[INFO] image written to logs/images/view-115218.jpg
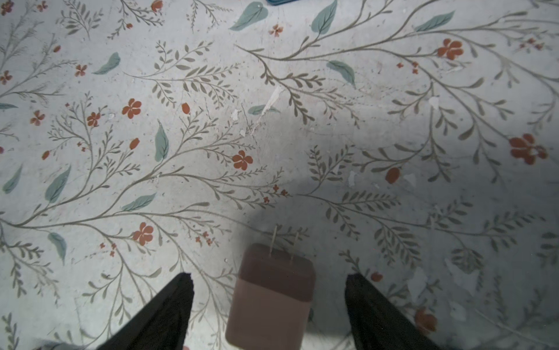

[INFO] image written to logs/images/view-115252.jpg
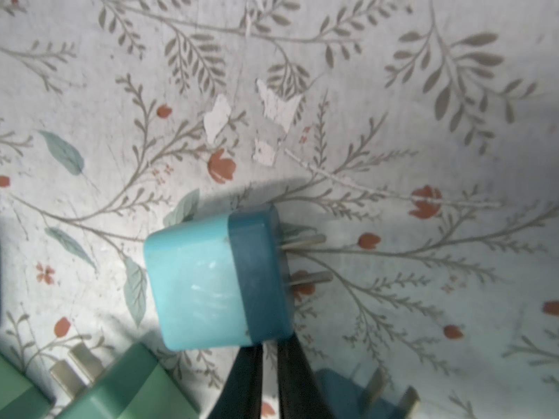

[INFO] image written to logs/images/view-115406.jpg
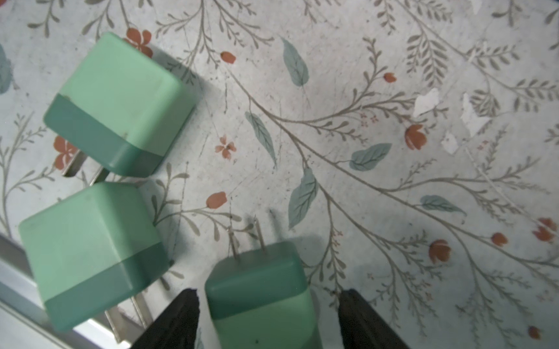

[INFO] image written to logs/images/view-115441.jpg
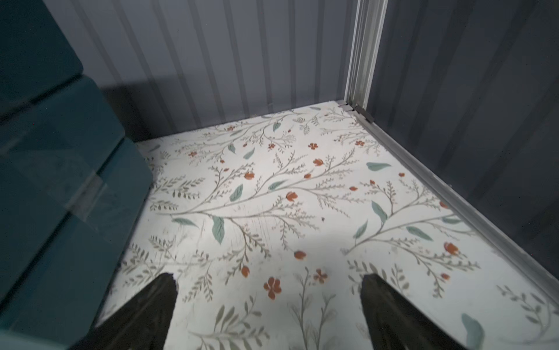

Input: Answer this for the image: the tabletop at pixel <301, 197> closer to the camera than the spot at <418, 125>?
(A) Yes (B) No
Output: A
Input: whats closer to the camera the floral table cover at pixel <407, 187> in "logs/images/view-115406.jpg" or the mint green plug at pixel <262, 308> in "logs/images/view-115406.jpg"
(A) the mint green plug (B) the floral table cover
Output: A
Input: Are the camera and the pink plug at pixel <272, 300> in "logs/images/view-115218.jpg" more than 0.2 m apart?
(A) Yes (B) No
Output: B
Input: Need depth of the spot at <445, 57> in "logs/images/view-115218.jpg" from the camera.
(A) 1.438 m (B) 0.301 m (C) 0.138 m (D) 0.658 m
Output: C
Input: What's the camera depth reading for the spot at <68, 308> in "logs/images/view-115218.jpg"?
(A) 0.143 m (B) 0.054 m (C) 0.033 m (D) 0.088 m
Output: A
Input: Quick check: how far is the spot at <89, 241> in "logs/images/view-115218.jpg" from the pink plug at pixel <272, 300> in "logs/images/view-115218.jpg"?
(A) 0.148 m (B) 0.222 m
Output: A
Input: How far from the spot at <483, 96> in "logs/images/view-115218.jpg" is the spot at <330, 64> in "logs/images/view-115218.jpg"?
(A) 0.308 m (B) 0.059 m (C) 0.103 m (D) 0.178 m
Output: C
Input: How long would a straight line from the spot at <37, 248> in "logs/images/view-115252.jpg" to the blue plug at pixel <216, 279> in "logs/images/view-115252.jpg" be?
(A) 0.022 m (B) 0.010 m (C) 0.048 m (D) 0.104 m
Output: D
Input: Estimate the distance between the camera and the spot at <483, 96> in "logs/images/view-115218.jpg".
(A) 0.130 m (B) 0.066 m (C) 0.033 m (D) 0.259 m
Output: A
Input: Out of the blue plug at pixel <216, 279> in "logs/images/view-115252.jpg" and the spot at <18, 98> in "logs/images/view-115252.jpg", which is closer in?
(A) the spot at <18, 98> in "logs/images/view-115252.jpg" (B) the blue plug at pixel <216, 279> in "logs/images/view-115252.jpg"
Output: B
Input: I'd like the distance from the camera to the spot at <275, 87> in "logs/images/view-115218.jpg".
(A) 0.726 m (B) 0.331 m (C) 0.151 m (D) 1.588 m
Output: C
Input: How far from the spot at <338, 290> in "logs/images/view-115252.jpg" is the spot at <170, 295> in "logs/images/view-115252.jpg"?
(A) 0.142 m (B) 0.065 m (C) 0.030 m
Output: B
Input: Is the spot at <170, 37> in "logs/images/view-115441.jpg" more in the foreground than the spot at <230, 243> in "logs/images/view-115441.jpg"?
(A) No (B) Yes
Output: A
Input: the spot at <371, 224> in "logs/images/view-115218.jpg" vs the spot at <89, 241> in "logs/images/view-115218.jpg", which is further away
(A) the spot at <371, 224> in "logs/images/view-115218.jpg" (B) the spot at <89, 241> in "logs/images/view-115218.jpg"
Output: B
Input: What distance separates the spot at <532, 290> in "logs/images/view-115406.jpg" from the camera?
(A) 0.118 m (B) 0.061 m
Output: A
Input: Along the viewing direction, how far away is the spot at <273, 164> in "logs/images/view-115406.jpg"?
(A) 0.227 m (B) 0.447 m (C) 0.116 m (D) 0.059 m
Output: C
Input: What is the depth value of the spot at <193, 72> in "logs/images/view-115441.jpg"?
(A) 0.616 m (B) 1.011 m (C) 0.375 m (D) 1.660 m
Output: C
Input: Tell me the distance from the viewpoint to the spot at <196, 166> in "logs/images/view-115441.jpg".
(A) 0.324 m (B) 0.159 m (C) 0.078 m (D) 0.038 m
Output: A
